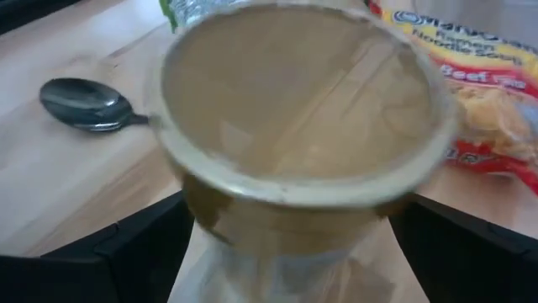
To aim straight at the yellow ramen noodle soup packet, how far up or down in the gripper's frame should the gripper travel (cm)? Round it. Leave out the unit. Positive means up.
5
How much should the hand move in the plane normal to the approach direction to point right at the black spoon (cm)? Round it. Leave out the unit. Use signs: + is right and up.
[-13, 3]
Which side of the fingers is the yellow ramen noodle soup packet on, and how far over (cm)? Round it. Leave out the unit. Positive means right.
12
The yellow ramen noodle soup packet — how far ahead of the fingertips along the approach axis (cm)? Round it. Leave out the unit.
8
What's the approach-axis offset to the black spoon from the fingertips (cm)? Round it. Leave out the unit.
7
